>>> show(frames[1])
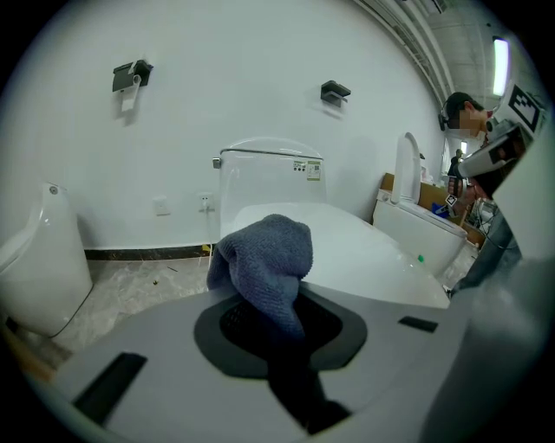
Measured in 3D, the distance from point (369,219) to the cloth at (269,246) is 1.55 m.
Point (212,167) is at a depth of 0.59 m.
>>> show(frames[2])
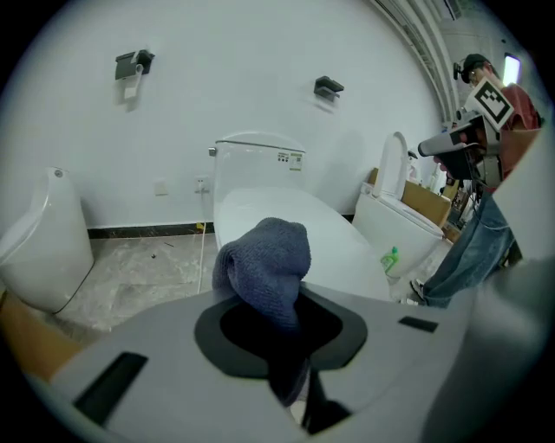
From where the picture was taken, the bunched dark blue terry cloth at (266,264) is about 0.07 m away.
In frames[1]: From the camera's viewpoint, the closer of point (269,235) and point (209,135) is point (269,235).
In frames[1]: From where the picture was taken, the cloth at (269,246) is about 0.08 m away.
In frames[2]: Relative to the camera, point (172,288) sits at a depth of 0.49 m.
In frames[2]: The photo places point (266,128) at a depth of 0.67 m.
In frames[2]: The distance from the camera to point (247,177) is 0.47 m.
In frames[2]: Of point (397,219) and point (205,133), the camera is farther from point (397,219).
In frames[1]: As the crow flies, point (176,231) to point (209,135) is 0.56 m.
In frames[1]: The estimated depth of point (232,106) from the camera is 0.50 m.
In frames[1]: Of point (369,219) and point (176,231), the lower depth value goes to point (176,231).
